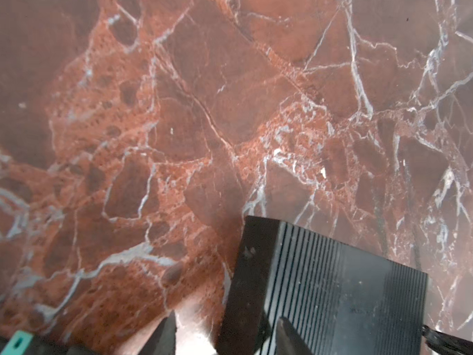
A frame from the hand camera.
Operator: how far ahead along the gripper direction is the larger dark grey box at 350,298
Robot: 2.8 centimeters.
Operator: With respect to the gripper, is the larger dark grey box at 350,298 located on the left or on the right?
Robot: Right.
